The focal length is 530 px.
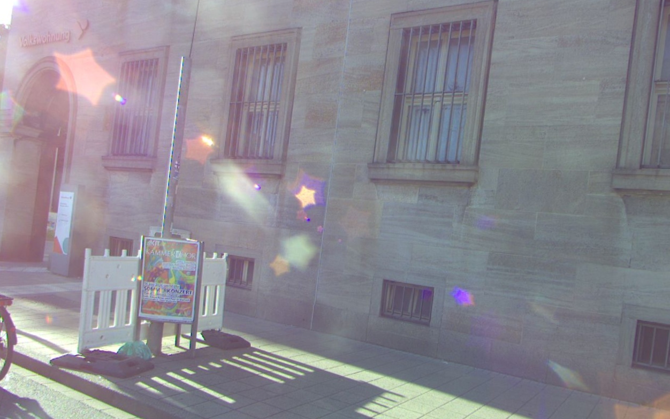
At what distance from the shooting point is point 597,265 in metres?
6.11

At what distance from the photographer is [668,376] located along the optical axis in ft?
18.3

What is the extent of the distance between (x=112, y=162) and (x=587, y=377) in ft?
32.4

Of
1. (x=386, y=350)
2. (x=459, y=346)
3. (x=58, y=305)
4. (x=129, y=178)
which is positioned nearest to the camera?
(x=459, y=346)

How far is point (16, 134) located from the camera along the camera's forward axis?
1414cm

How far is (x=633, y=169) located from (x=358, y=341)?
426cm

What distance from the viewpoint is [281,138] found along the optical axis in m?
9.06

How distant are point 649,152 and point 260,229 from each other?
5.88 m

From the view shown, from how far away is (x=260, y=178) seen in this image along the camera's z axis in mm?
9240

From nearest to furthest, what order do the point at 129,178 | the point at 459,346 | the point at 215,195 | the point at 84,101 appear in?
the point at 459,346, the point at 215,195, the point at 129,178, the point at 84,101

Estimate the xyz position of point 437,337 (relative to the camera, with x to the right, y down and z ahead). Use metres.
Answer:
(1.41, 1.70, 7.09)

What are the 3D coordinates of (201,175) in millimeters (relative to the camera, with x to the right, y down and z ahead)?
(-2506, -592, 10150)

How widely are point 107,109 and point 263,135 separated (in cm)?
441

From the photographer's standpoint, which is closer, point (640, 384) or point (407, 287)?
point (640, 384)

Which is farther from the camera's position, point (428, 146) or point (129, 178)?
point (129, 178)

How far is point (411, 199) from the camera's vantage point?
7.63 metres

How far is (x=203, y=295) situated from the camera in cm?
621

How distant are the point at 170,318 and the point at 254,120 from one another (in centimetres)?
456

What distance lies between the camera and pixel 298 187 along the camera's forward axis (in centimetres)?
878

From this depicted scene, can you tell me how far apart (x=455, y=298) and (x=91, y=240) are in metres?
8.49

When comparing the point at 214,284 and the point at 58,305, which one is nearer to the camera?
the point at 214,284

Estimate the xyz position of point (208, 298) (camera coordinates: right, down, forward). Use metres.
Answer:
(-1.64, 1.12, 6.89)

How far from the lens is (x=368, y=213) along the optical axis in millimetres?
7975
